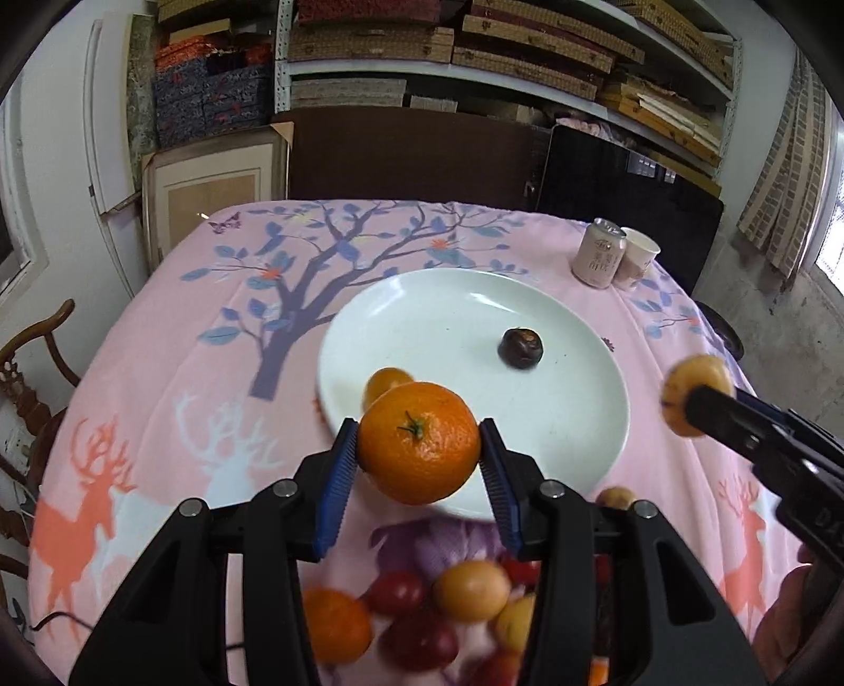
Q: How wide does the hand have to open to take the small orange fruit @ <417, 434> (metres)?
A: 0.040 m
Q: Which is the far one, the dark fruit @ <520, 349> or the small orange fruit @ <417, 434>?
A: the dark fruit
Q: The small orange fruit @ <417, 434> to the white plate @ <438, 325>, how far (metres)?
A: 0.219 m
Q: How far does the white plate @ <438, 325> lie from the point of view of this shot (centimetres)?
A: 31.1 cm
